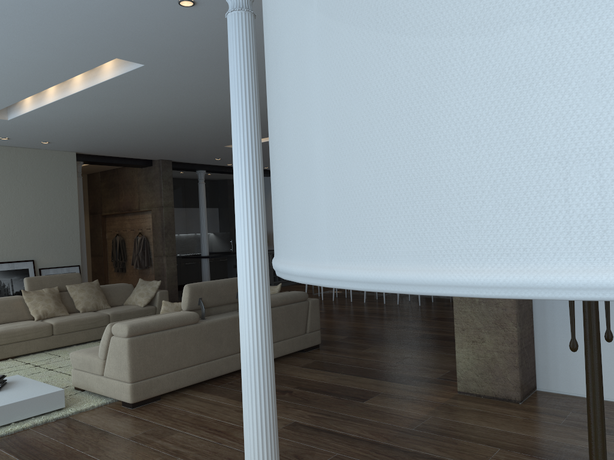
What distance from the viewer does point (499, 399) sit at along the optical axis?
416 centimetres

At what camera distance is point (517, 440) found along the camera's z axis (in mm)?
3391

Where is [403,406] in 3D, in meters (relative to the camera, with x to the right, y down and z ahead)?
(0.75, 1.37, 4.14)

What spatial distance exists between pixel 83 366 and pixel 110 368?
1.51 feet

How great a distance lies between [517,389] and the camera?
407 cm

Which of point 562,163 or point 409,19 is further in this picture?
point 409,19

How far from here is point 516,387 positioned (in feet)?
13.4

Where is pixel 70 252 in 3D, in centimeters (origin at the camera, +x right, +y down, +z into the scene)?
(-413, 39, 929)

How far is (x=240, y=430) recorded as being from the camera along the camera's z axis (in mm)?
3797

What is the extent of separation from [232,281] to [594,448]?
16.5 feet

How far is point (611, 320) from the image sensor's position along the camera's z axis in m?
4.01

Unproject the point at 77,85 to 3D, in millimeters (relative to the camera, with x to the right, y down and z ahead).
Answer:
(-2450, -1543, 5666)

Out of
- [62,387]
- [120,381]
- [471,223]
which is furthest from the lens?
[62,387]

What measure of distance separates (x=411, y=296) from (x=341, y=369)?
5.54 m

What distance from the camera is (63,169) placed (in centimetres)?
925

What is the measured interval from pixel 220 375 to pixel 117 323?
3.78 feet

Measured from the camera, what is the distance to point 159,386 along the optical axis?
15.0ft

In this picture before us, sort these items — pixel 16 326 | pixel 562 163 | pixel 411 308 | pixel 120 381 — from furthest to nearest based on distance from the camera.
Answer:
pixel 411 308 > pixel 16 326 > pixel 120 381 > pixel 562 163

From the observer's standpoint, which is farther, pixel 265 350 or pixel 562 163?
pixel 265 350

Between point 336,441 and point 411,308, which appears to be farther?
point 411,308

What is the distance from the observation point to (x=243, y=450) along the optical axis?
3438 millimetres

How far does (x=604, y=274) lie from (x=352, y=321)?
784cm

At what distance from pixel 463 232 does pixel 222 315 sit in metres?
5.20
